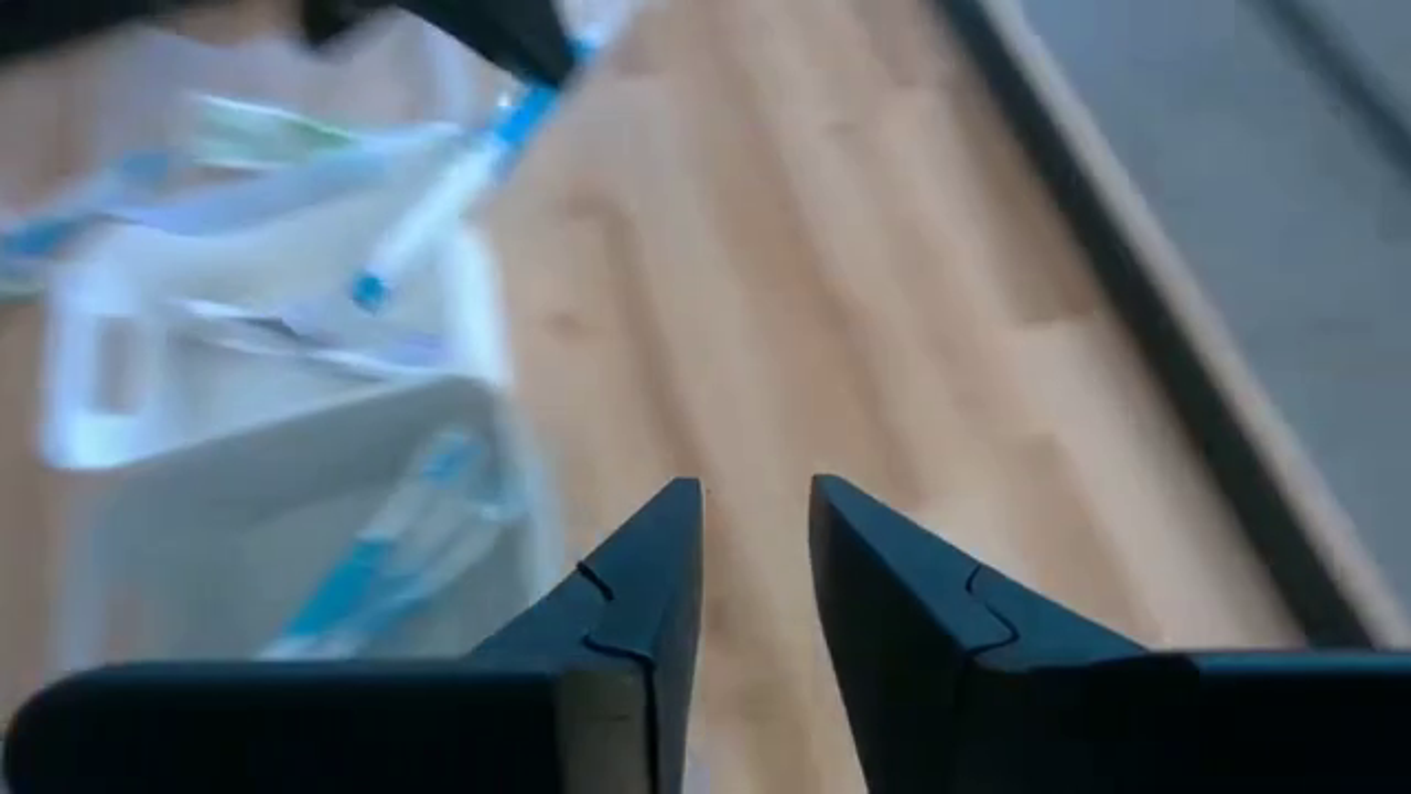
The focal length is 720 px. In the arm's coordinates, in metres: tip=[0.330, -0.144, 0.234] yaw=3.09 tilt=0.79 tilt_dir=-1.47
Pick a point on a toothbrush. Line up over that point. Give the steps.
Toothbrush: at (444, 459)
Spot straight below the gripper: (807, 645)
Gap right in the picture ≈ -0.150 m
Gap up in the picture ≈ 0.071 m
Picture right, in the arm's axes = (cos(yaw), sin(yaw)) = (cos(3.09), sin(3.09)) = (-0.999, 0.052)
Picture up, in the arm's axes = (-sin(yaw), cos(yaw)) = (-0.052, -0.999)
Move = gap right × picture right + gap up × picture up = -0.150 × (-0.999, 0.052) + 0.071 × (-0.052, -0.999) = (0.146, -0.079) m
New position = tip + move = (0.330, -0.144) + (0.146, -0.079) = (0.476, -0.223) m
Length of the move = √(0.146² + (-0.079)²) = 0.166 m
Lined up already (within 0.02 m)? 0.166 ≥ 0.02, so no
